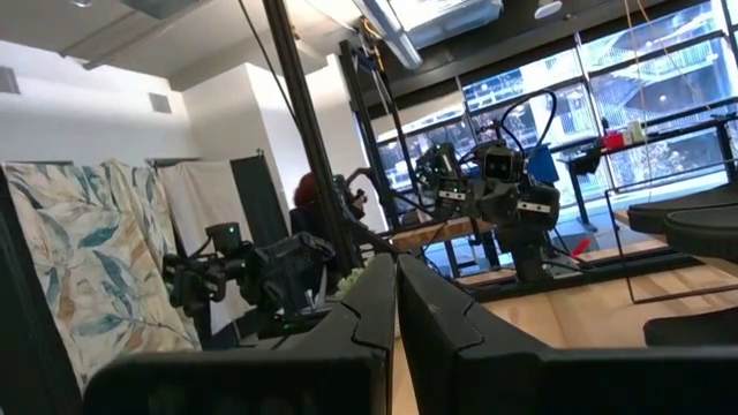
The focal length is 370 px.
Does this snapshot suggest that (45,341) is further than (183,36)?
No

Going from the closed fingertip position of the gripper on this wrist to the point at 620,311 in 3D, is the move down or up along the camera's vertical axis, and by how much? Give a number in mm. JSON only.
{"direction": "down", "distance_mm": 139}

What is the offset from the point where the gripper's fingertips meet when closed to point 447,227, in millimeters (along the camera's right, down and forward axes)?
(370, 83, 1665)

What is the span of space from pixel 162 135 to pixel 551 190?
4.00 metres

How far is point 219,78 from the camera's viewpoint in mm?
3964

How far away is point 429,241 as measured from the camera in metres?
1.80

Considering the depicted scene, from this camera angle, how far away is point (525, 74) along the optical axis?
4258mm

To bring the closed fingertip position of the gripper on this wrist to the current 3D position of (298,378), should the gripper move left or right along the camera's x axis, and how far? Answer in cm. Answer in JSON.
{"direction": "left", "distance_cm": 1.7}

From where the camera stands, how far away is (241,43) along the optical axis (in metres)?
3.87

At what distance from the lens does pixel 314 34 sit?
3.92 meters

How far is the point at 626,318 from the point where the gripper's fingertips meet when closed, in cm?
57.0

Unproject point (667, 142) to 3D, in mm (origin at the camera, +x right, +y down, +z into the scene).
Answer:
(2937, -623, 3643)

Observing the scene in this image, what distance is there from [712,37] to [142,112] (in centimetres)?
561.8

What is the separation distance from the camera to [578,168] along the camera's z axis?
3851 millimetres

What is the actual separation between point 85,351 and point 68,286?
36.2 centimetres

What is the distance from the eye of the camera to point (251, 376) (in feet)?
0.11

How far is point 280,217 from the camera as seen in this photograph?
3.61 m

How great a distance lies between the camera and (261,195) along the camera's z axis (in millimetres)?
3649

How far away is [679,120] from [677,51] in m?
0.75

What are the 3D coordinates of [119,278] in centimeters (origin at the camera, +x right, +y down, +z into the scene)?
(-155.9, 45.6, 235.1)

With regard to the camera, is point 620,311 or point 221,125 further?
point 221,125

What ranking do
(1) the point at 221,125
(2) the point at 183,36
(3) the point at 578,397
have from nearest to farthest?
1. (3) the point at 578,397
2. (2) the point at 183,36
3. (1) the point at 221,125

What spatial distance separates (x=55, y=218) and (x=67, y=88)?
1481 mm

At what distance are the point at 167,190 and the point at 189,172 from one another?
1.082 ft

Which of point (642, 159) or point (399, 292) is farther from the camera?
point (642, 159)

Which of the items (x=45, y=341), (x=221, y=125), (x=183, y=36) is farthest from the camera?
(x=221, y=125)

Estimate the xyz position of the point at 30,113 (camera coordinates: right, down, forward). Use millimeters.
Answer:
(-2437, -670, 2699)
